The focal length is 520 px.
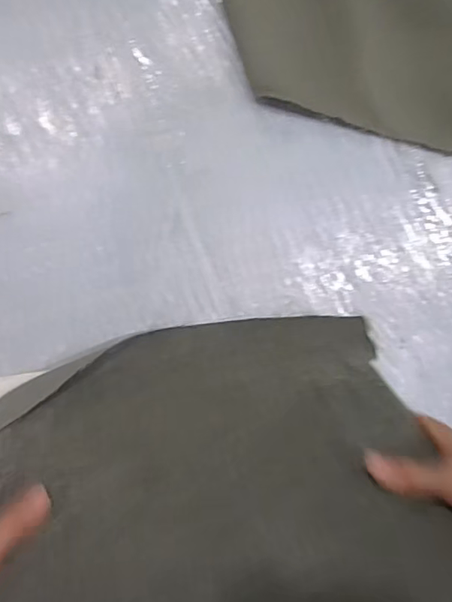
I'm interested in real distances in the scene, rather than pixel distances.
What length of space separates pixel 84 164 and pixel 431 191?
0.435 m

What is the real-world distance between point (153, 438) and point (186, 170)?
0.319 m

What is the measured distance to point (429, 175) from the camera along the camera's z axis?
2.242 feet

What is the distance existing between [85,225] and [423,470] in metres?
0.432

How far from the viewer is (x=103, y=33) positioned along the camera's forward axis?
0.622 m

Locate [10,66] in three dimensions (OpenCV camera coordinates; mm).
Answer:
(-270, -294, 605)

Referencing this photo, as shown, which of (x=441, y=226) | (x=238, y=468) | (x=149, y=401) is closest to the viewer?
(x=238, y=468)

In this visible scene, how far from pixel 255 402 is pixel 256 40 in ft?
1.419

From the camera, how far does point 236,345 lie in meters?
0.613

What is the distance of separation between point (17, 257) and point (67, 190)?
10.2cm

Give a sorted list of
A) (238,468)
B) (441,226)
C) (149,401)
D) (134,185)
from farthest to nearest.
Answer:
1. (441,226)
2. (134,185)
3. (149,401)
4. (238,468)

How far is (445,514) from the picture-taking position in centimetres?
45.6

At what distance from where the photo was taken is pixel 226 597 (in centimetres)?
38.6

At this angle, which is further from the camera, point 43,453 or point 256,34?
point 256,34

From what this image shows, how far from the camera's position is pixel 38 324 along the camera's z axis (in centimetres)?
61.1

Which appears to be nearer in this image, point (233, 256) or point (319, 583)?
point (319, 583)

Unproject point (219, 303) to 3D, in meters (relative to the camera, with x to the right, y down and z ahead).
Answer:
(-0.012, 0.001, 0.646)

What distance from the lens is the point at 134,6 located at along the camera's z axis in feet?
2.063

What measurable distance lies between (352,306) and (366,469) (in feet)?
0.799

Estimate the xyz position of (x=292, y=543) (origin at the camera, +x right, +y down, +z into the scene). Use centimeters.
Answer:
(4.7, 18.6, 42.3)

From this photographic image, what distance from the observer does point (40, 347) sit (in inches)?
24.04

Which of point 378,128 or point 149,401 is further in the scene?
point 378,128

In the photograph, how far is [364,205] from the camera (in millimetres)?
672
